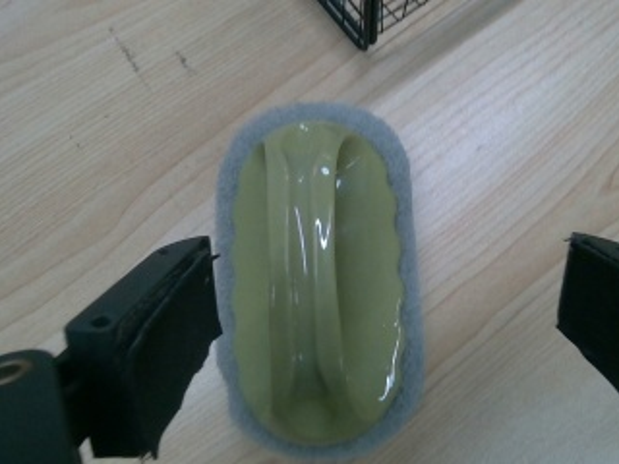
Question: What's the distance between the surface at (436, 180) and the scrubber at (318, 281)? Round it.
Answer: Best guess: 0.08 m.

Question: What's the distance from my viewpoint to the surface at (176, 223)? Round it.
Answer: Its depth is about 0.20 m.

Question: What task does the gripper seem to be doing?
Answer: It seems to be getting into position to pick up the green-handled scrubber.

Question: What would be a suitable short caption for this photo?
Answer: Green-handled scrubber on a wooden surface

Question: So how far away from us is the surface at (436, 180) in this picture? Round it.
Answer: That's 0.18 m.

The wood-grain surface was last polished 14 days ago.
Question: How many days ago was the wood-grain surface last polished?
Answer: It was last polished 14 days ago.

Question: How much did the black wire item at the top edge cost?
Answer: The photo doesn't show what the black wire item cost, so I can't tell.

